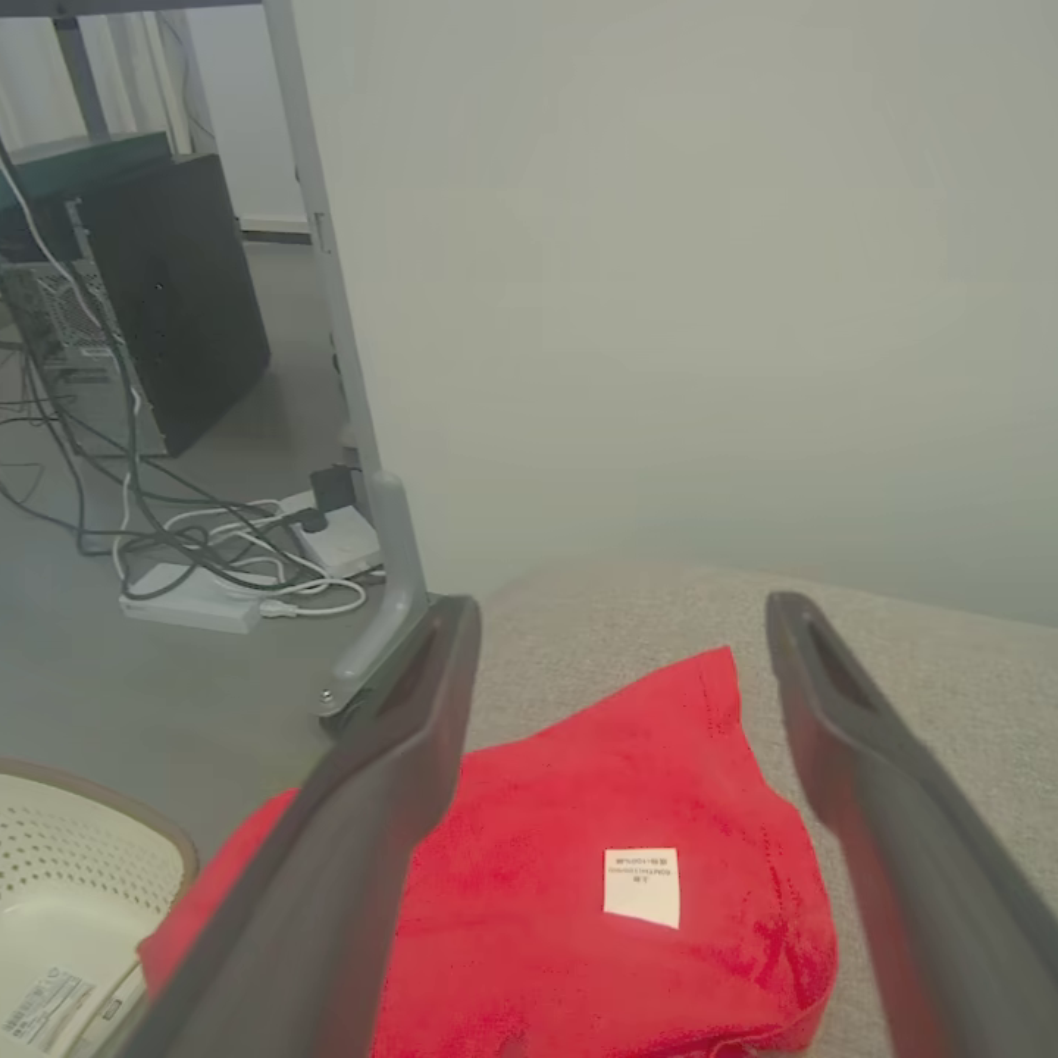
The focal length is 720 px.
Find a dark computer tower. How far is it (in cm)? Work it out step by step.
Location: (143, 229)
Endpoints: (94, 182), (177, 453)
Size in pixels = √((177 − 94)² + (453 − 182)²) = 283 px
True size ≈ 45.7 cm
Depth = focal length × true size ÷ size in pixels = 720 × 45.7 ÷ 283 = 116.3 cm
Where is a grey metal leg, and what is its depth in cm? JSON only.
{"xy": [71, 41], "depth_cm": 123.9}
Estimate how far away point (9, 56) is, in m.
1.931
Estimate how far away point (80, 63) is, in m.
1.276
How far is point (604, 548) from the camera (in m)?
0.763
